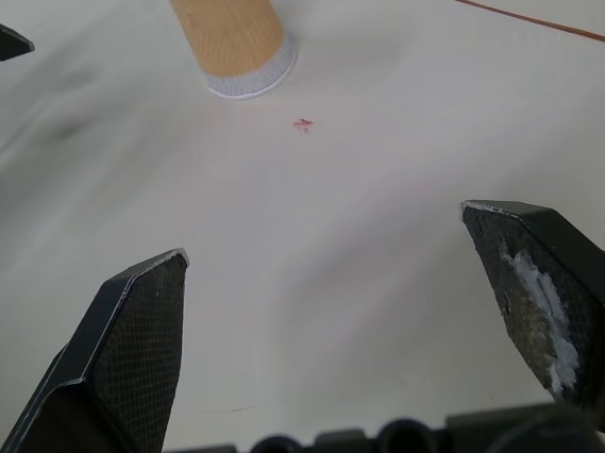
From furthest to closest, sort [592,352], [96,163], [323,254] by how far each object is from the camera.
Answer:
[96,163], [323,254], [592,352]

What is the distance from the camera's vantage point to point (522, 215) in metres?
0.08

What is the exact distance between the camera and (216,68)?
26.2 cm

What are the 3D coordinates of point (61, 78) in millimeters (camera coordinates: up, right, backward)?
(126, -205, -342)

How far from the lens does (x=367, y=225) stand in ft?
0.66

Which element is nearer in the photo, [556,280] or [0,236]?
[556,280]

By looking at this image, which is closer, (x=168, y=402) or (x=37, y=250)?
(x=168, y=402)

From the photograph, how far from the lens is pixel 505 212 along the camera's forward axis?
3.24 inches

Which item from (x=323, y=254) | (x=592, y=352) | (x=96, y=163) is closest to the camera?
(x=592, y=352)

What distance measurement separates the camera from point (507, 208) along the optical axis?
8.4 cm

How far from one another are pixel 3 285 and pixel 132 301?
21.4 centimetres

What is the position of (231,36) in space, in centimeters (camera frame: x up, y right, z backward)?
(11.3, -4.2, -24.6)

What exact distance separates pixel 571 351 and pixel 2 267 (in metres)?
0.28

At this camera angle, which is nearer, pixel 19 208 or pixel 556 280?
pixel 556 280

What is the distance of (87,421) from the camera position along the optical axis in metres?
0.06

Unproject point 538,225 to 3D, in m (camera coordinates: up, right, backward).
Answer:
(0.000, 0.041, -0.074)

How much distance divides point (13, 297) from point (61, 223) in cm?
4.9

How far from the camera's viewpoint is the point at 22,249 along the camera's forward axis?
24.5 centimetres

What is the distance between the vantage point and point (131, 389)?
0.07 meters

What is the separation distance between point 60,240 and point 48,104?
14.8 centimetres

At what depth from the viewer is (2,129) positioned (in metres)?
0.32

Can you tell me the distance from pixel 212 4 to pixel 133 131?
0.341 ft

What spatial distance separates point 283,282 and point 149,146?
14.5cm
